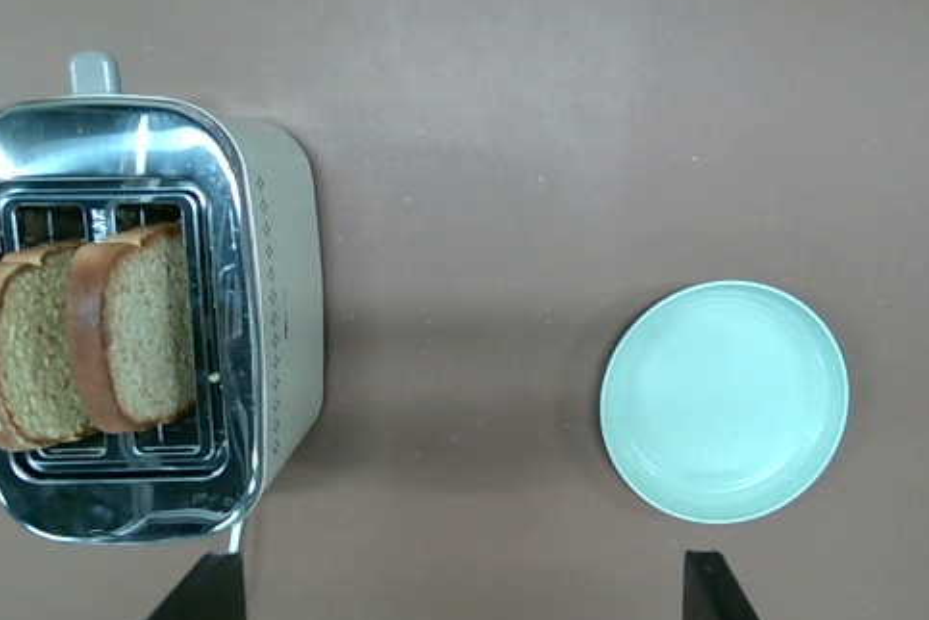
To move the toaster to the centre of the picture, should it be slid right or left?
Right
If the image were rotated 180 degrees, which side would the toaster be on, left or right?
Right
